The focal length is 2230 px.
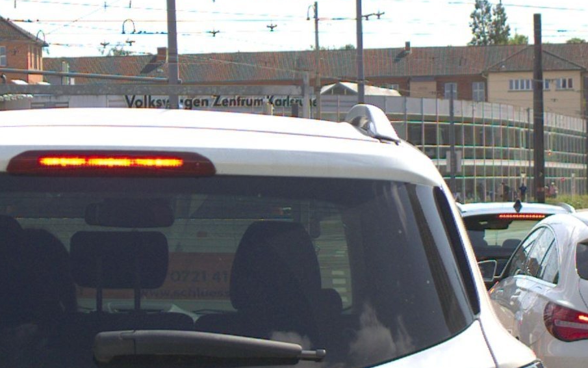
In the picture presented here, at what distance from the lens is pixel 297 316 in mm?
3668

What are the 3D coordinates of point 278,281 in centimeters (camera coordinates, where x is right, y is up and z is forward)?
(-3, -16, 367)

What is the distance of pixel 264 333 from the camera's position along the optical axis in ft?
11.9

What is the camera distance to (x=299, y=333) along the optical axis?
362 cm

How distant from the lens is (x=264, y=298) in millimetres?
3642

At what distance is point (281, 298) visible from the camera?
143 inches

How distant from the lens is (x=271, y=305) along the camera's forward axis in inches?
141

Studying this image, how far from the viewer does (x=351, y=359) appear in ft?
12.1

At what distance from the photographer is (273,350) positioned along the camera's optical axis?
3.59 meters

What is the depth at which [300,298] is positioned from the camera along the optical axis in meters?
3.62
